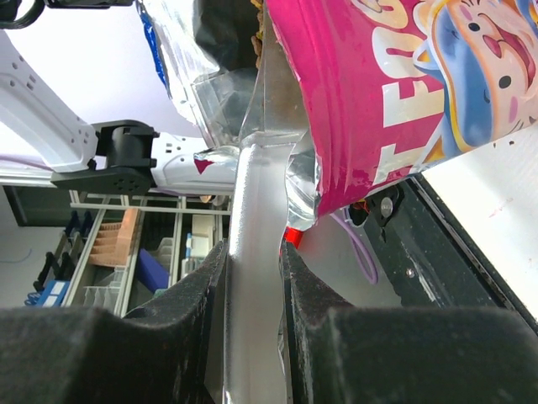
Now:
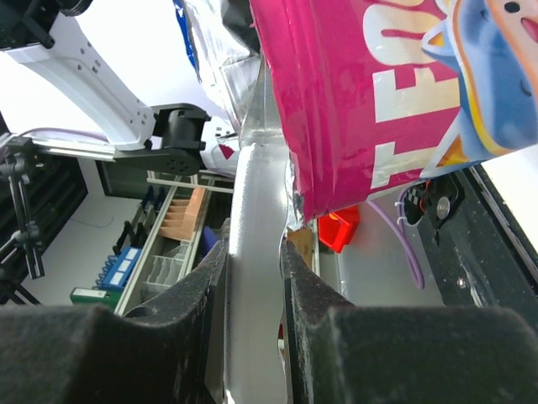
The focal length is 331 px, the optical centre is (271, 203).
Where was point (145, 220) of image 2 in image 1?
[71, 248]
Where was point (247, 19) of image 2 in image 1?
[217, 39]
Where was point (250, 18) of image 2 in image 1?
[223, 39]
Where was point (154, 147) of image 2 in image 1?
[98, 167]
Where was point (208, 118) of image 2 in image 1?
[157, 134]
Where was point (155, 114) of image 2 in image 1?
[97, 132]
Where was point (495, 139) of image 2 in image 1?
[464, 138]
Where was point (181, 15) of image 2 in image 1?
[149, 33]
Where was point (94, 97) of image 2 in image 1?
[30, 116]
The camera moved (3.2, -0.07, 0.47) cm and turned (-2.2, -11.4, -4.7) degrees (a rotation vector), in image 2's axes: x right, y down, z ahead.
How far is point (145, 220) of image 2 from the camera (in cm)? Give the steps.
Same point in image 1: (71, 248)
Lens distortion: small
Corrected for the turn = (71, 248) rotated by (2.2, 11.4, 4.7) degrees = (151, 219)
Disparity in x = 151 − 145 = 6 px, too small to triangulate
Estimated depth ≈ 263.8 cm
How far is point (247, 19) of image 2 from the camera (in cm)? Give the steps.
Same point in image 1: (217, 39)
Lens distortion: small
Corrected for the turn = (217, 39) rotated by (2.2, 11.4, 4.7) degrees = (297, 23)
Disparity in x = 297 − 247 = 50 px
Pixels from centre = 297 − 271 = 26 px
Depth = (focal length × move right − pixels from centre × move ahead) / disparity = (331 × 3.2 − 26 × 0.47) / 50 = (1059.2 − 12.22) / 50 = 1046.98 / 50 = 20.9 cm
